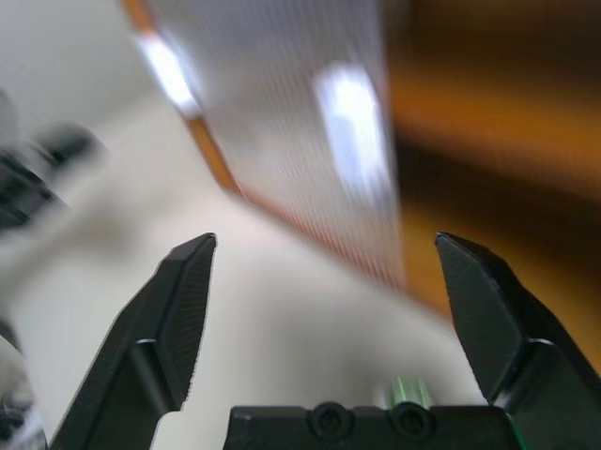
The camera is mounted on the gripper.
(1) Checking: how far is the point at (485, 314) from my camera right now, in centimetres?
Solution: 8.0 centimetres
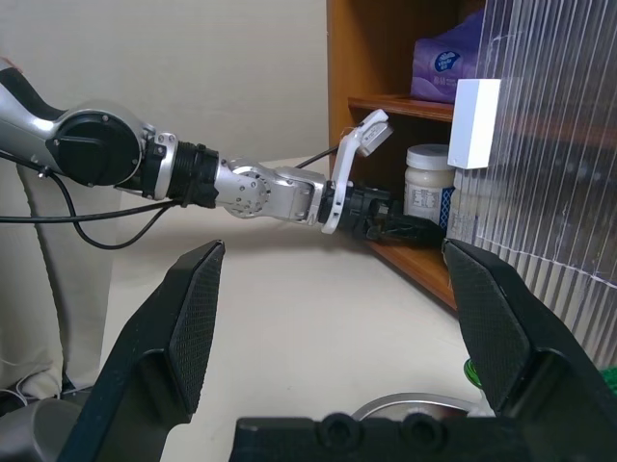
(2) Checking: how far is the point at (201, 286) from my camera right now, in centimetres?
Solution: 8.8 centimetres
